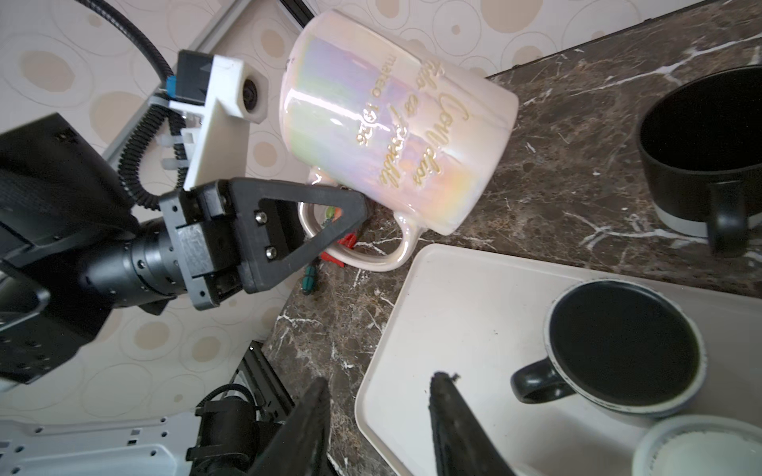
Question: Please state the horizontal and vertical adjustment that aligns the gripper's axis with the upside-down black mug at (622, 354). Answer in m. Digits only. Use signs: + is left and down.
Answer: [-0.154, 0.050]

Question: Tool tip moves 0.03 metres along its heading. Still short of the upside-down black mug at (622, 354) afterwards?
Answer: yes

